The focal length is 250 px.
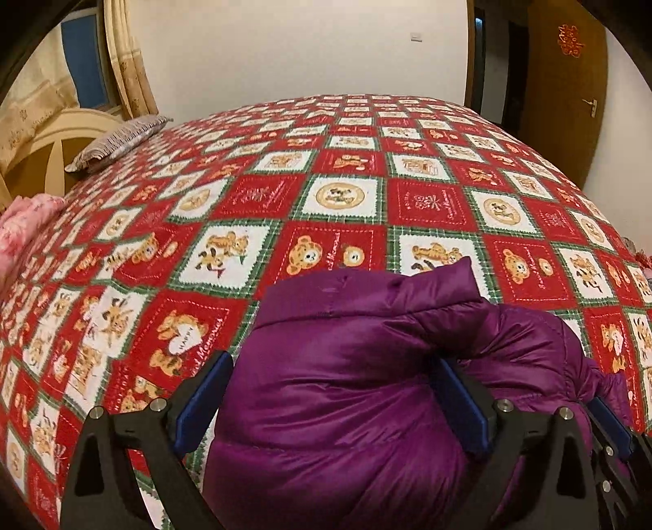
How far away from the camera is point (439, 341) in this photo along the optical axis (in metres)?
0.098

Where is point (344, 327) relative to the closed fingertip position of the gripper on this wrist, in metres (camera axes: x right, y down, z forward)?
(0.007, -0.017, -0.034)

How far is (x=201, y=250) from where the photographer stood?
0.739 feet

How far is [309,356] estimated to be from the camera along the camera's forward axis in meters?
0.094

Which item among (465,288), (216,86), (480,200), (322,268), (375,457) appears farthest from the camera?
(216,86)

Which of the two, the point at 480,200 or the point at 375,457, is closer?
the point at 375,457

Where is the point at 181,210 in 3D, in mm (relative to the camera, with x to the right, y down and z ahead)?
(-186, -88, 270)

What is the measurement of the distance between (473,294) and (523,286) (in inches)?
5.22

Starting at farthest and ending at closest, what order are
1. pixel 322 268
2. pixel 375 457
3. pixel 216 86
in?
1. pixel 216 86
2. pixel 322 268
3. pixel 375 457

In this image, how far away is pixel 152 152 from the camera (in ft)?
2.058

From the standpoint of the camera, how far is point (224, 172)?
1.141 feet

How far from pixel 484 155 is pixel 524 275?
1.034ft

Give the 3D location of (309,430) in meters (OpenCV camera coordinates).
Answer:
(-0.007, 0.055, 0.080)

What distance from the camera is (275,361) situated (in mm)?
95

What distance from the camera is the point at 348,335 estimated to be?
0.312 feet

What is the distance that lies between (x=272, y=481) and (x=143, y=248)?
0.276 meters

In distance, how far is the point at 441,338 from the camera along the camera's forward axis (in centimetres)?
9.7

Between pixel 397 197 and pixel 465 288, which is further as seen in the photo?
pixel 397 197

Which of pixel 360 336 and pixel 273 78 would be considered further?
pixel 273 78

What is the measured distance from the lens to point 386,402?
91 mm

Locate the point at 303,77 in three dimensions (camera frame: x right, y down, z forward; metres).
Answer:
(-0.186, -1.546, 1.443)

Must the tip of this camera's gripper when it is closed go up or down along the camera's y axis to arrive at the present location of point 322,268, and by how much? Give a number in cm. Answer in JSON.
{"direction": "up", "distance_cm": 4.4}

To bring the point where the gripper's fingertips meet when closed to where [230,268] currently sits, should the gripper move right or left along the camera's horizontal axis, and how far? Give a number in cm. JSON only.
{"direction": "left", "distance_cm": 8.5}

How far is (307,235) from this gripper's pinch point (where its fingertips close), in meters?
0.125

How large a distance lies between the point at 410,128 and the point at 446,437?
1.854 feet

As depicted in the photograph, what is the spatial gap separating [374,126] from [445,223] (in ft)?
1.203

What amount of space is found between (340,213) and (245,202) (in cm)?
11.5
